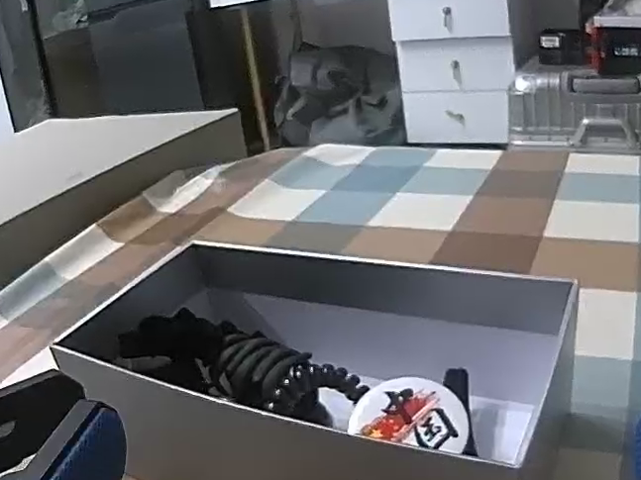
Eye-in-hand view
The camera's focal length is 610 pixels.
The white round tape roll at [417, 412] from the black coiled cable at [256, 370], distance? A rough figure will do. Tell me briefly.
roughly 6 cm

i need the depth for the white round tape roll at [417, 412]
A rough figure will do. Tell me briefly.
Roughly 21 cm.

